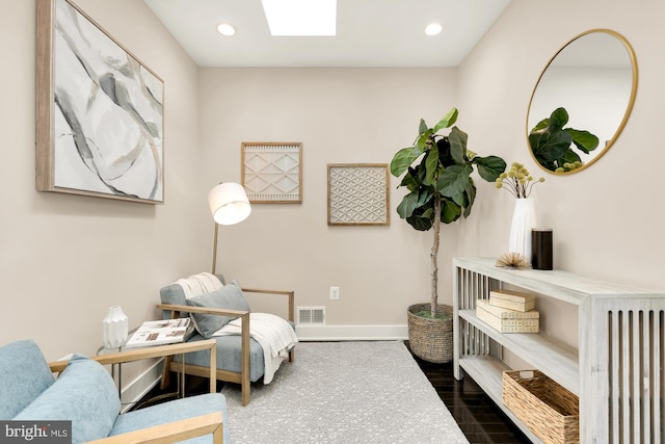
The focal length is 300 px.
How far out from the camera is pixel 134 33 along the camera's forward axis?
6.77 feet

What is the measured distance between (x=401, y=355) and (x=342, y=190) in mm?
1676

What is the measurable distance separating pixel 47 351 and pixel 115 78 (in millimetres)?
1568

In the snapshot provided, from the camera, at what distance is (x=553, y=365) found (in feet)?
4.54

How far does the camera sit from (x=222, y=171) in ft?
10.1

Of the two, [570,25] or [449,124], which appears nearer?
[570,25]

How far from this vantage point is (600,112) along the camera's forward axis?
148cm

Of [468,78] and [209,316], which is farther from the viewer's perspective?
[468,78]

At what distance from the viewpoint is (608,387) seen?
1128mm

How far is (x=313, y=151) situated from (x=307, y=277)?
1.32 metres

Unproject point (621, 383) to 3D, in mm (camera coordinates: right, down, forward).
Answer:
(1176, 654, 1199)

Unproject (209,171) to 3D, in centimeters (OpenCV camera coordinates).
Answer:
(-128, -53, 308)

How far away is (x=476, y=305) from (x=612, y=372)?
1.03m

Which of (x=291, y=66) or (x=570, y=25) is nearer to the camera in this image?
(x=570, y=25)

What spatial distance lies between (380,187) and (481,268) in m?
1.44

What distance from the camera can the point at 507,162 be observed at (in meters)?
2.26

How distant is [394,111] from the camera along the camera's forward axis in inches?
121

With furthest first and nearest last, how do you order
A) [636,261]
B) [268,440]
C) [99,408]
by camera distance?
1. [268,440]
2. [636,261]
3. [99,408]

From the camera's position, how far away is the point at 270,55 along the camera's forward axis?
9.37 feet

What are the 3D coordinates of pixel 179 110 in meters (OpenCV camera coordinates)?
(-1.39, -1.01, 2.69)

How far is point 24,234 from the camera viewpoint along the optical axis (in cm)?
133

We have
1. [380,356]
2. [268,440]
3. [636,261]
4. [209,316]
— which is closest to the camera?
[636,261]

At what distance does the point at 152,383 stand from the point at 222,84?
278 centimetres
